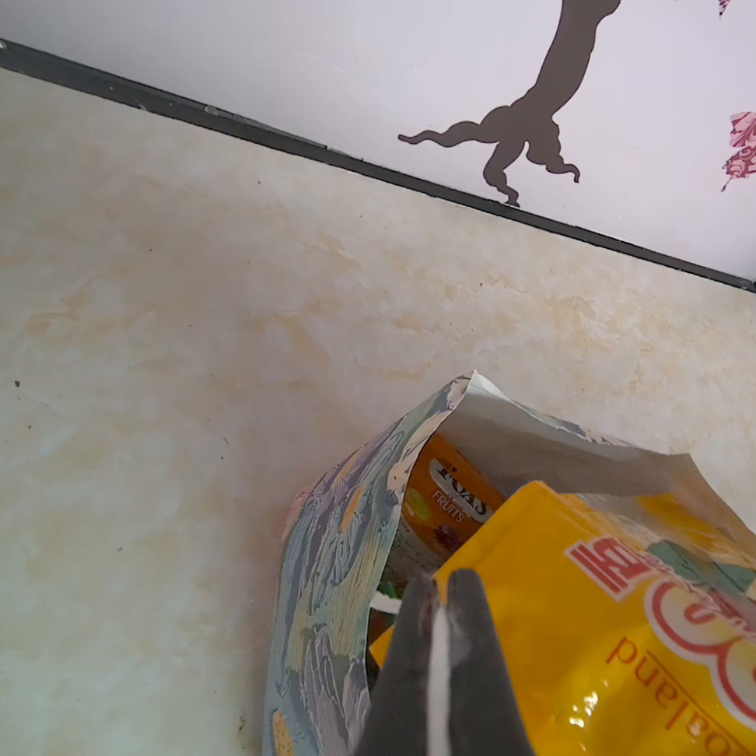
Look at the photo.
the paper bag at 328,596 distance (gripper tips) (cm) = 9.0
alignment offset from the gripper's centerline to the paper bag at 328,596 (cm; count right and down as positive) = -3.4, 6.5
